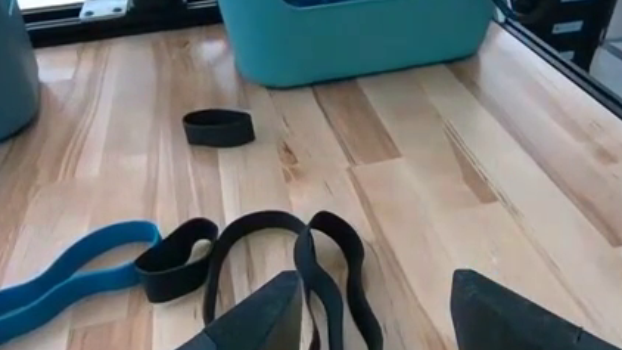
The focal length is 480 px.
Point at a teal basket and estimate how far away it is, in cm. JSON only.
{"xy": [301, 45], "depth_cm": 39.4}
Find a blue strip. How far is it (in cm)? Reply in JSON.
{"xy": [9, 312], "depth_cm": 25.6}
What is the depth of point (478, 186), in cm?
32.5
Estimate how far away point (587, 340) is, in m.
0.07
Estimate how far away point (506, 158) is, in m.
0.35
